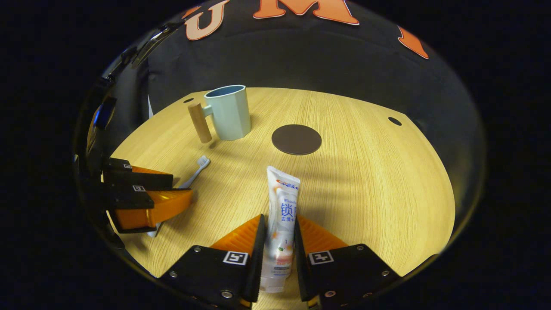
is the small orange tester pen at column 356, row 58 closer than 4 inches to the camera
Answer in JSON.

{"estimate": null}

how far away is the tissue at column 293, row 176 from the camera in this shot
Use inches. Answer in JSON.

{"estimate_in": null}

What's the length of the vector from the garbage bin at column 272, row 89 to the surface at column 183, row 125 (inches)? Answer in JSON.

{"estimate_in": null}

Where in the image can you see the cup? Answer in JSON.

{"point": [230, 112]}

